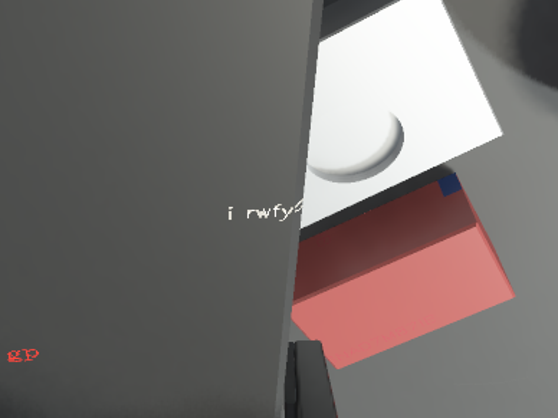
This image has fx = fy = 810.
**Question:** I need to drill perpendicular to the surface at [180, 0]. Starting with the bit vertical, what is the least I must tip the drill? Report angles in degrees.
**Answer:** approx. 0°

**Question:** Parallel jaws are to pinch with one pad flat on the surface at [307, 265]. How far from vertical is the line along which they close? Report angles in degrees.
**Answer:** approx. 90°

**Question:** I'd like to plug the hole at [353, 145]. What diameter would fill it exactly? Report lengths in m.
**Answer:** approx. 0.027 m

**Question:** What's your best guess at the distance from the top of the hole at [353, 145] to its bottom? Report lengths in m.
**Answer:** approx. 0.003 m

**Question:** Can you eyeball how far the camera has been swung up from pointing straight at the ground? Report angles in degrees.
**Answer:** approx. 46°

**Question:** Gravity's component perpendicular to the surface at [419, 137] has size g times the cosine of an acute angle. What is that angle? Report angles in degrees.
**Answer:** approx. 0°

